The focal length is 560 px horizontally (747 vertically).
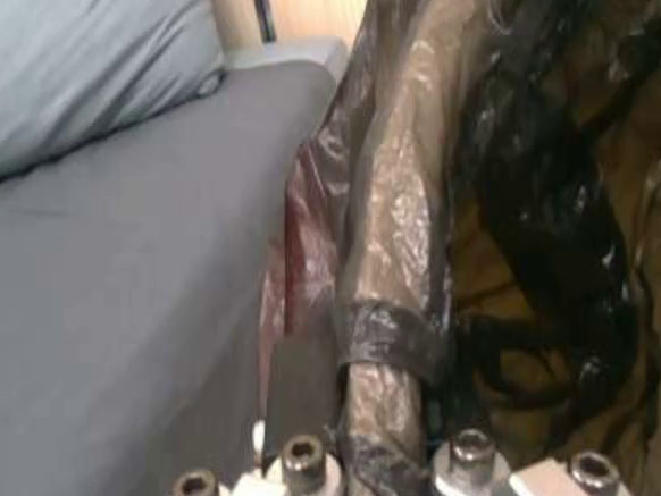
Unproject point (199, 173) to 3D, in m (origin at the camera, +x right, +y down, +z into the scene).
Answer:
(-0.147, -0.062, 0.627)

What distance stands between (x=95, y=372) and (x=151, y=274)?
0.335 ft

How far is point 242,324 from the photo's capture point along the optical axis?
0.514m

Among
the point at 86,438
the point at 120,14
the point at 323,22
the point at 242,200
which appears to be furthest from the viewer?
the point at 323,22

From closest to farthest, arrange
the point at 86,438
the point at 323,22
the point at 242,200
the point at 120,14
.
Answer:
the point at 86,438
the point at 242,200
the point at 120,14
the point at 323,22

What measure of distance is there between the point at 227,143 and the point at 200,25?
20.1 centimetres

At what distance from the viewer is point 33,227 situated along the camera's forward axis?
63.0cm

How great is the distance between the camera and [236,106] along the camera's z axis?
744mm

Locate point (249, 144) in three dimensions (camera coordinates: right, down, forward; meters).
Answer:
(-0.095, -0.088, 0.653)

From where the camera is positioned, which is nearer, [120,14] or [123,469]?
[123,469]

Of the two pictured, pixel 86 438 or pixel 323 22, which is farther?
pixel 323 22

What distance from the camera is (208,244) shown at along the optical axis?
517 mm

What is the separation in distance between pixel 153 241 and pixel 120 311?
0.285 ft

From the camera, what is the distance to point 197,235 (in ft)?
1.729

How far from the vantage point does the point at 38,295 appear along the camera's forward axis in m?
0.514

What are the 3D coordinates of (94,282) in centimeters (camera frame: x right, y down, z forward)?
(-21.8, 2.4, 50.8)

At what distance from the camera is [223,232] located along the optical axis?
533mm

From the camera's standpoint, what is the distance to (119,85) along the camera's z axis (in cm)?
75.6

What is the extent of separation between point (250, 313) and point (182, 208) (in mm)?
121

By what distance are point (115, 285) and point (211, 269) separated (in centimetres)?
8.8

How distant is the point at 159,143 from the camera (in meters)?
0.720

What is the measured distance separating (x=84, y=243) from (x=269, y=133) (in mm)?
228
